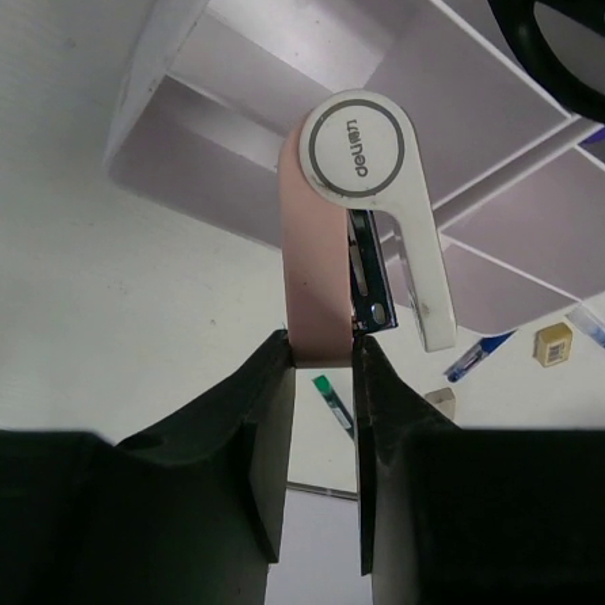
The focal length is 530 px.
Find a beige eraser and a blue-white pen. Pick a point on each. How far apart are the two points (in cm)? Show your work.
Beige eraser: pixel (554, 339), depth: about 39.5 cm
Blue-white pen: pixel (581, 319), depth: about 40.1 cm
Offset in the image plane: about 2.7 cm
Depth offset = 40.1 - 39.5 = 0.6 cm
Straight-line distance = sqrt(offset in the image plane^2 + depth offset^2) = sqrt(2.7^2 + 0.6^2) = 2.8 cm
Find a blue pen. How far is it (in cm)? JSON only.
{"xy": [460, 373], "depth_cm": 40.2}
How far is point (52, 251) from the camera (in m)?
0.255
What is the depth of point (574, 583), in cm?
2.9
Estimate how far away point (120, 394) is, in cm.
32.9
